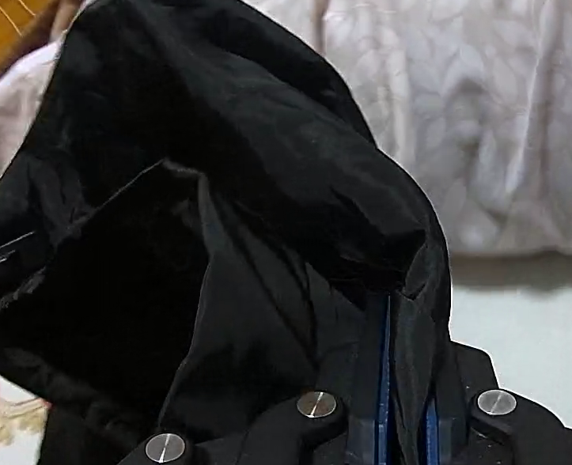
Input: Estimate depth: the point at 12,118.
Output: 0.654 m.
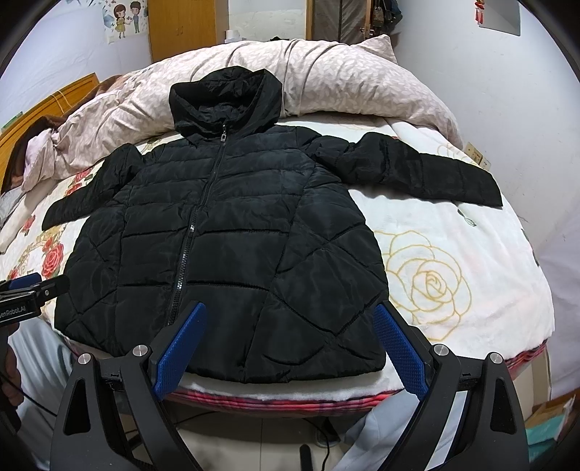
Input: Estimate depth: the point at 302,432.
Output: 0.416 m.
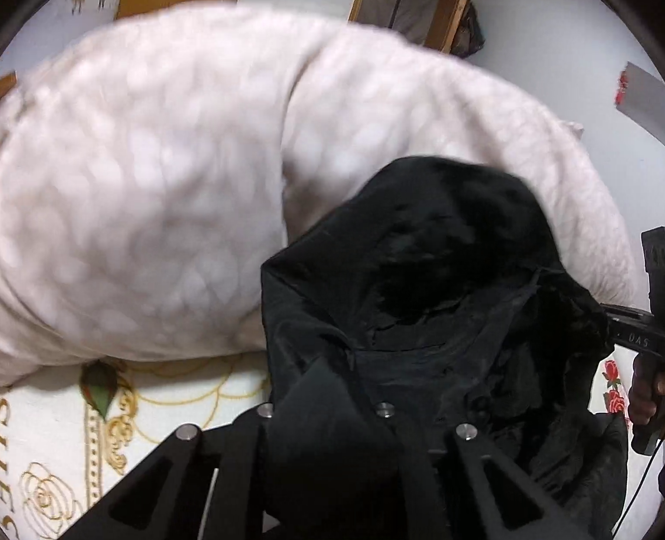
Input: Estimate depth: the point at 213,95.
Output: 0.103 m.
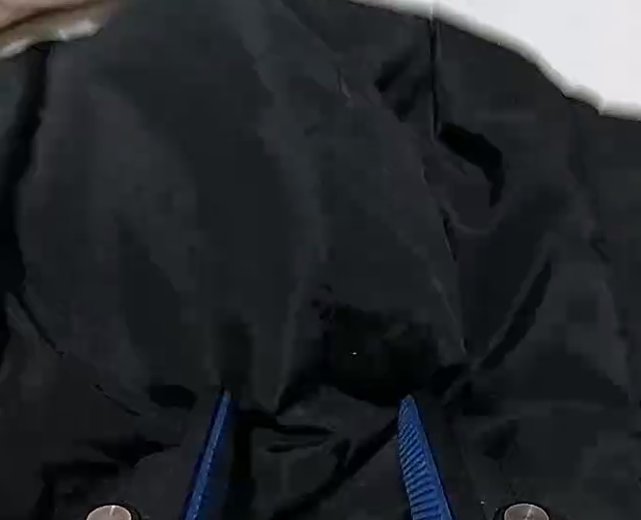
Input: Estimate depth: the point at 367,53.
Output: 0.148 m.
